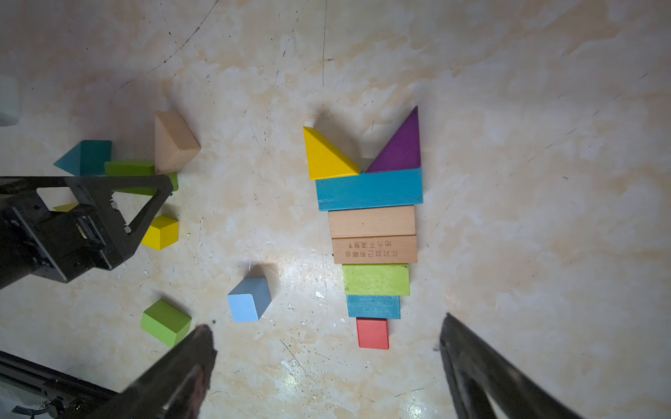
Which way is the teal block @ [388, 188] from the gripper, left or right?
Right.
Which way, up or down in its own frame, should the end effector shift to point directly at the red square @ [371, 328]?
Down.
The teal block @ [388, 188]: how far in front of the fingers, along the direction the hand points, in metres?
About 0.121 metres.
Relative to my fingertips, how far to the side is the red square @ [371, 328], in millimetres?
41 millimetres right.
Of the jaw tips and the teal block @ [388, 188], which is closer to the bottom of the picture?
The jaw tips.
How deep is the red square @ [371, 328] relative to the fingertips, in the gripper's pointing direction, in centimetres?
About 9.3 centimetres.
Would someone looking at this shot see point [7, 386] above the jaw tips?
No.
